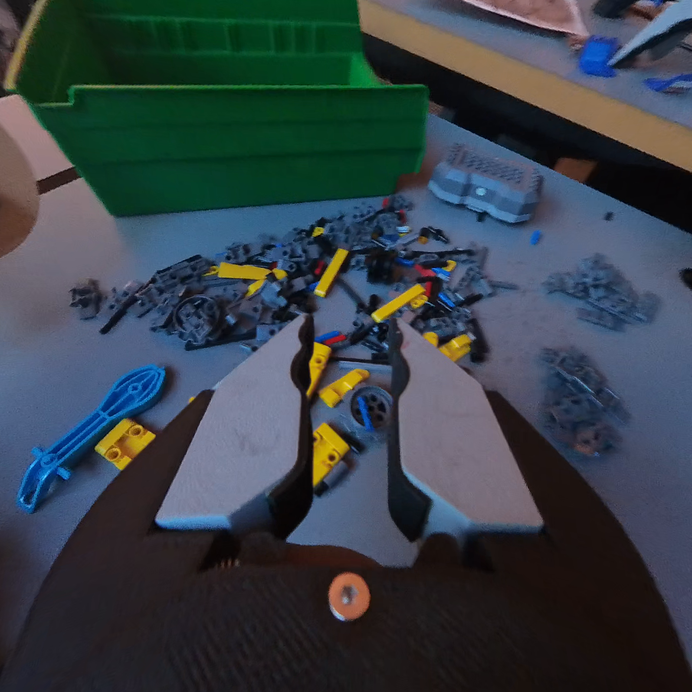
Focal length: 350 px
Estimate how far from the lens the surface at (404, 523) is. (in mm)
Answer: 74 mm
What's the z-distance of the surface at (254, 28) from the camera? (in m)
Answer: 0.378 m
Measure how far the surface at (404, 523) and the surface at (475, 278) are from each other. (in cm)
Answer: 26.9 cm
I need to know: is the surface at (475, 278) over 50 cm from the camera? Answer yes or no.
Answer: no
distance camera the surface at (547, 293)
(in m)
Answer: 0.309 m
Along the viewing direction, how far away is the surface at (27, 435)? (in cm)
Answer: 21.0 cm
